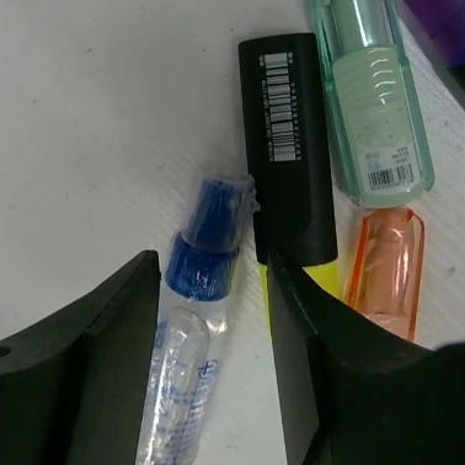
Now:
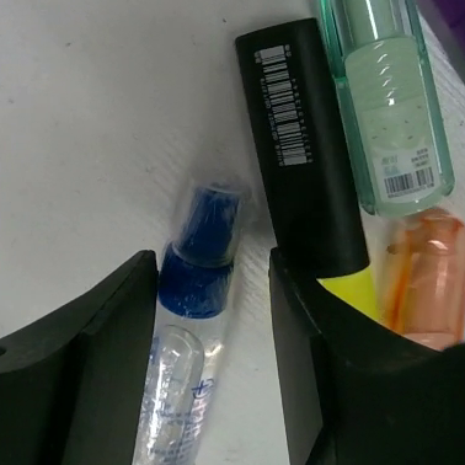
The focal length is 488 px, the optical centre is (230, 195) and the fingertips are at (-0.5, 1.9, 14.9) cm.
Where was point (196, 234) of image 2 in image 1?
[204, 222]
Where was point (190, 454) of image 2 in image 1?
[194, 435]
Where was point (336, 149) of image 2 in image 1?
[317, 147]
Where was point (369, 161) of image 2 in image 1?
[354, 157]
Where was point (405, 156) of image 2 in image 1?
[386, 153]
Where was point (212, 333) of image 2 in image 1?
[217, 316]
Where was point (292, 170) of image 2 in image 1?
[280, 165]
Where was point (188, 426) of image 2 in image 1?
[193, 405]
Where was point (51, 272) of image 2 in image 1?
[66, 262]
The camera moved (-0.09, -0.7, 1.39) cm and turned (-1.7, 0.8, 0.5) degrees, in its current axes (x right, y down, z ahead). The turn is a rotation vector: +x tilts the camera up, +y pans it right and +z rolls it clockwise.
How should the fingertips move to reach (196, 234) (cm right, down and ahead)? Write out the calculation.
Match in image 1: (204, 222)
Lens distortion: small
Without the rotation = (204, 222) rotated by (1.7, -0.8, -0.5) degrees = (197, 208)
Disparity in y = 208 - 234 = -26 px
Pixels from centre = 208 - 195 = 13 px
Depth = (focal length · move down - pixels from centre · move ahead) / disparity = (488 · (-0.7) - 13 · 1.39) / (-26) = (-341.6 - 18.07) / (-26) = -359.67 / (-26) = 13.8 cm
Right of the camera = (x - centre x) · depth / focal length = (196 - 230) · 13.8 / 488 = -1.0 cm
Down from the camera = (y - centre y) · depth / focal length = (234 - 195) · 13.8 / 488 = 1.1 cm
From the fingertips = (right, down, depth) - fingertips = (-1.0, 1.1, 13.8) - (-0.5, 1.9, 14.9) = (-0.5, -0.8, -1.1) cm
If I closed now, would that point be between the fingertips? maybe
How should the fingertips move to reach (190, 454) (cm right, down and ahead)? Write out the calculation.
Match in image 1: (194, 435)
Lens distortion: small
Without the rotation = (194, 435) rotated by (1.7, -0.8, -0.5) degrees = (190, 418)
Disparity in y = 418 - 454 = -36 px
Pixels from centre = 418 - 195 = 223 px
Depth = (focal length · move down - pixels from centre · move ahead) / disparity = (488 · (-0.7) - 223 · 1.39) / (-36) = (-341.6 - 309.97) / (-36) = -651.57 / (-36) = 18.1 cm
Right of the camera = (x - centre x) · depth / focal length = (190 - 230) · 18.1 / 488 = -1.5 cm
Down from the camera = (y - centre y) · depth / focal length = (454 - 195) · 18.1 / 488 = 9.6 cm
From the fingertips = (right, down, depth) - fingertips = (-1.5, 9.6, 18.1) - (-0.5, 1.9, 14.9) = (-1.0, 7.7, 3.2) cm
If I closed now, would that point be between the fingertips? no
